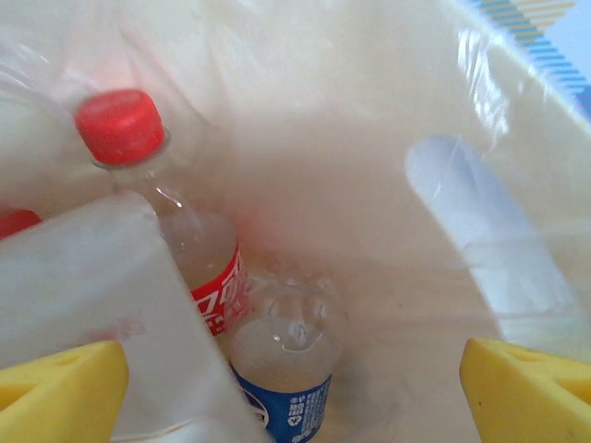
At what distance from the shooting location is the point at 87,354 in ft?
0.262

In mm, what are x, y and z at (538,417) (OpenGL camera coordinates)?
(46, -36, -66)

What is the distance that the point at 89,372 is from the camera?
3.03 inches

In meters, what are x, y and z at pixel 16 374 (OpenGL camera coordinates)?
(-0.055, -0.030, -0.072)

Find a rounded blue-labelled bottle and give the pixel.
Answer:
[282, 365]

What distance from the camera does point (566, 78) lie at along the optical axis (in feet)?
1.497

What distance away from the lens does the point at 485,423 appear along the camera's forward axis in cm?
8.3

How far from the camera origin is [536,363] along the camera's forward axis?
74 millimetres

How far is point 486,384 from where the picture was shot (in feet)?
0.270

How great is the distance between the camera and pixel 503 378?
0.076 metres

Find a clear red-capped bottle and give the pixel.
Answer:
(199,254)

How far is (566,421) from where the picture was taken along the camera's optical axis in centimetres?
6.0
